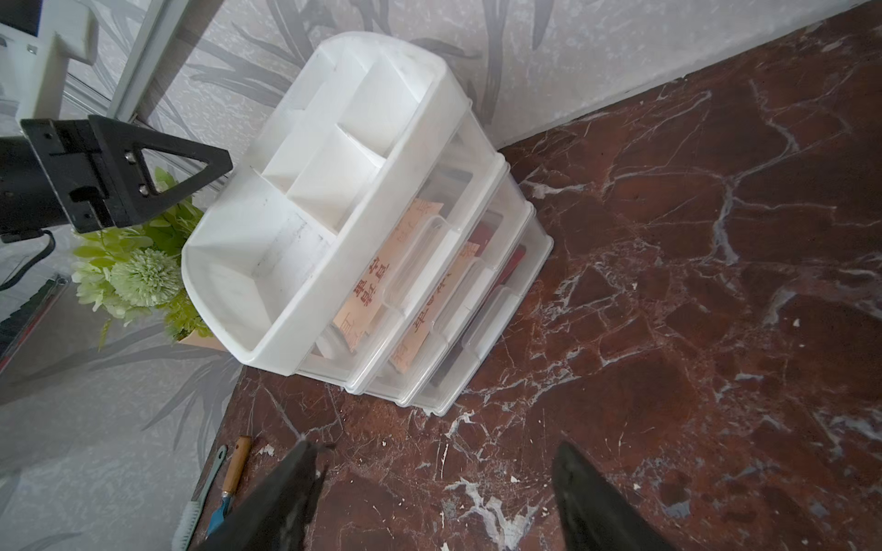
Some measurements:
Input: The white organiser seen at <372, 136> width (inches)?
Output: 8.8
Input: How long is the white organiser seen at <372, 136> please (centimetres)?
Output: 31.3
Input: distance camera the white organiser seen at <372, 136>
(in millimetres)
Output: 256
